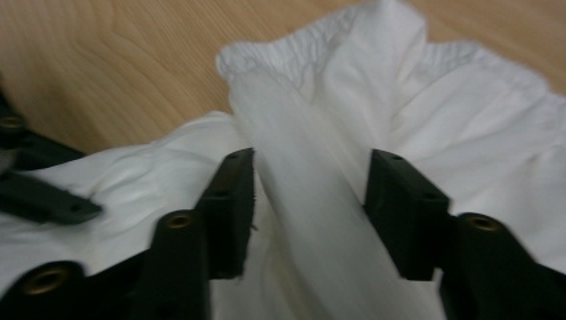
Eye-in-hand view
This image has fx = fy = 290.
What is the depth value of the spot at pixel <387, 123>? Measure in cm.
approx. 17.9 cm
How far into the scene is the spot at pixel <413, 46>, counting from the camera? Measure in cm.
approx. 21.1 cm
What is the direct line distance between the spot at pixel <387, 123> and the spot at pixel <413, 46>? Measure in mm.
approx. 76 mm
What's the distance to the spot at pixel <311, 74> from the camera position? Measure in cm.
approx. 19.5 cm
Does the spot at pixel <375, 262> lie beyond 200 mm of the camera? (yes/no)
no
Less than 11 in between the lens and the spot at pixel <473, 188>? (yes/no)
yes
